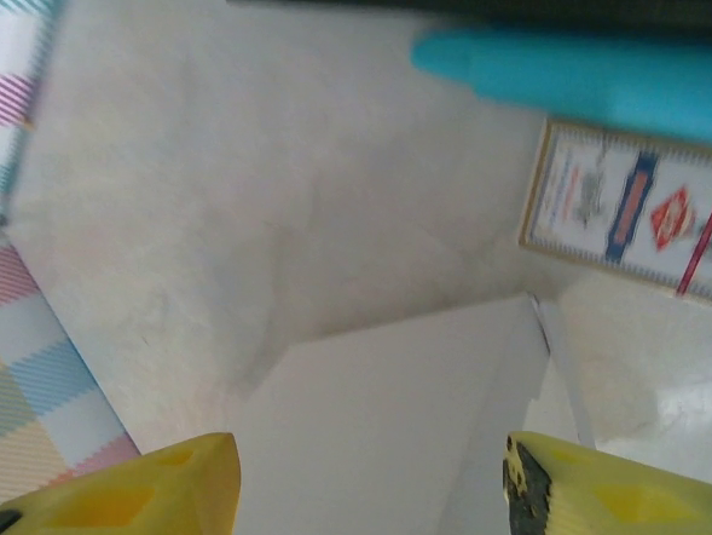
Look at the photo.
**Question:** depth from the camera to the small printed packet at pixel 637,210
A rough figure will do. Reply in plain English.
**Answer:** It's roughly 19 cm from the lens.

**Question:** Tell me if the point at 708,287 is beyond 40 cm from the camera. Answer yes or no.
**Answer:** no

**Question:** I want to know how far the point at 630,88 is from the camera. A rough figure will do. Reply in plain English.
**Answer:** The depth is 16 cm.

